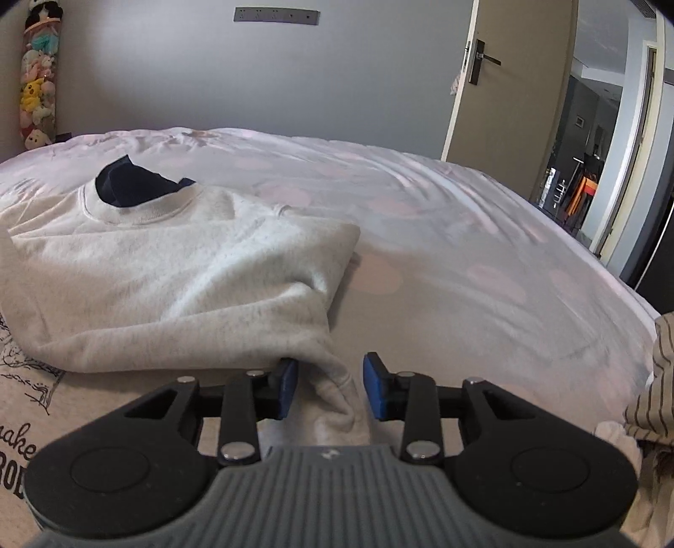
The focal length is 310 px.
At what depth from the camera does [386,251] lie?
0.322 m

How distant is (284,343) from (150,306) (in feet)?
0.392

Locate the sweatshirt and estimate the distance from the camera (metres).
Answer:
(168, 278), 0.209 metres

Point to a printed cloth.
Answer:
[25,400]

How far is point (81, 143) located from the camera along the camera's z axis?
2.104 feet

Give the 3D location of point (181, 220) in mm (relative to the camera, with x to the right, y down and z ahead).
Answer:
(-158, -66, 299)

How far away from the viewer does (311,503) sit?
1.67 inches

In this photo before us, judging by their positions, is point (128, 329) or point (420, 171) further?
point (420, 171)

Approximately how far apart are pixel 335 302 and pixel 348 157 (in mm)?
528

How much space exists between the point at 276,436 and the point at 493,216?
1.686ft

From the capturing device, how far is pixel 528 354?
0.223m

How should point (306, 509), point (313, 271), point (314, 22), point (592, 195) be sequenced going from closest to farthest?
1. point (306, 509)
2. point (313, 271)
3. point (314, 22)
4. point (592, 195)

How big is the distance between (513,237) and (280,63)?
4.762 ft

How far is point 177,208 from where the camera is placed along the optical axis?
1.005 feet

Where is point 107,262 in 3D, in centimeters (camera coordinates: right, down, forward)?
(-19.7, -1.9, 22.4)

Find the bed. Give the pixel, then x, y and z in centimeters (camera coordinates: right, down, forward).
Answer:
[463,252], at (15.6, -3.7, 35.1)

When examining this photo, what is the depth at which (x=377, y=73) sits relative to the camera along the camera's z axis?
4.365 ft

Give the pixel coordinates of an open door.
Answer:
(505, 84)

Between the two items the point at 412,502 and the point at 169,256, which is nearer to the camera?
the point at 412,502

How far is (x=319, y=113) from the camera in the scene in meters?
1.445

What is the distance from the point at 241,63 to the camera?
1.267 m
